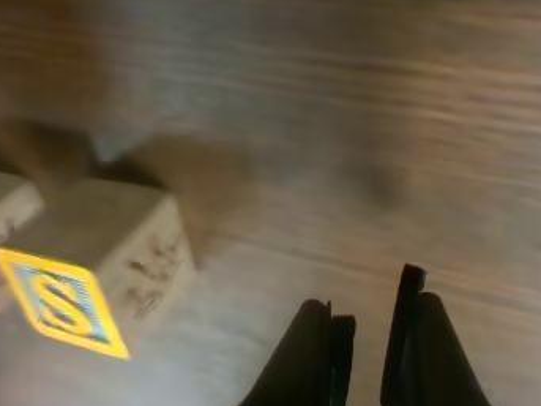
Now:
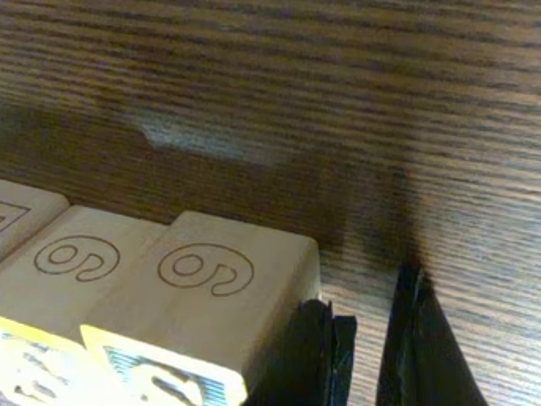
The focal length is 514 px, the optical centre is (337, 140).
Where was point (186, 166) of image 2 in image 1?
[40, 134]
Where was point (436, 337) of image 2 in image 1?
on the gripper
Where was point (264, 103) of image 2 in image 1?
[73, 87]
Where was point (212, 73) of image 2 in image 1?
[40, 69]
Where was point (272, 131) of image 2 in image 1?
[82, 106]
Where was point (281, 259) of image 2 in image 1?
[96, 193]
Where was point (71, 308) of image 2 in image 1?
out of view
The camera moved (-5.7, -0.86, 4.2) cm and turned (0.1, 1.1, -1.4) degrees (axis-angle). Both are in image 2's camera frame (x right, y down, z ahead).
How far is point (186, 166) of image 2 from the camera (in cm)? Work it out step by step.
Same point in image 1: (40, 134)
Lens distortion: small
Corrected for the turn = (40, 134) rotated by (-0.1, -1.1, 1.4) degrees = (27, 127)
Disparity in x = 27 - 186 = -159 px
Pixels from centre = 27 - 337 = -310 px
Depth = (focal length × move right - pixels from centre × move ahead) / disparity = (514 × (-5.7) - (-310) × 4.2) / (-159) = (-2929.8 - (-1302)) / (-159) = -1627.8 / (-159) = 10.2 cm
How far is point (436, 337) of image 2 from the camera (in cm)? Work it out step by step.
Same point in image 1: it moves with the camera, so can't triangulate
Estimated depth ≈ 7.3 cm
